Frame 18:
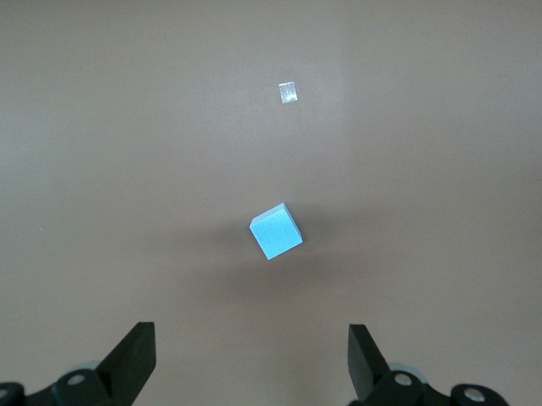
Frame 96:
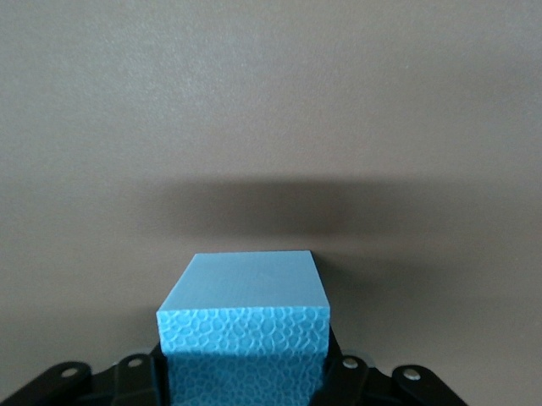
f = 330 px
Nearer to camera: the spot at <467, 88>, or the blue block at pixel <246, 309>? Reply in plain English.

The blue block at pixel <246, 309> is in front.

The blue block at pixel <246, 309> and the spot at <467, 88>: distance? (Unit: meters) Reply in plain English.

Around 0.145 meters.

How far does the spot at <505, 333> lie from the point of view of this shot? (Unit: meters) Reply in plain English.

It's roughly 0.190 meters from the lens.

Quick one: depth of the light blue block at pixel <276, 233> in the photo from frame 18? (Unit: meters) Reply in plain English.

0.496 meters or so.

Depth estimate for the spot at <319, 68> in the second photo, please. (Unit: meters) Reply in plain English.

Close to 0.149 meters.

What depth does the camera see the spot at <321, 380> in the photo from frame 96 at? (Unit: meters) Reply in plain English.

Roughly 0.121 meters.

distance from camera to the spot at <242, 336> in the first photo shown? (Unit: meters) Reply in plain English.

Roughly 0.589 meters.

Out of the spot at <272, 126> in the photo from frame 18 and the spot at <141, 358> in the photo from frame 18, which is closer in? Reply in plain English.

The spot at <141, 358> in the photo from frame 18 is nearer the lens.

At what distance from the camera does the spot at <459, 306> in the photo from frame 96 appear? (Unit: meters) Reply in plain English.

Roughly 0.184 meters from the viewpoint.

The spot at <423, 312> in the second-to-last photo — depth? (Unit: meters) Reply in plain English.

It's 0.577 meters away.

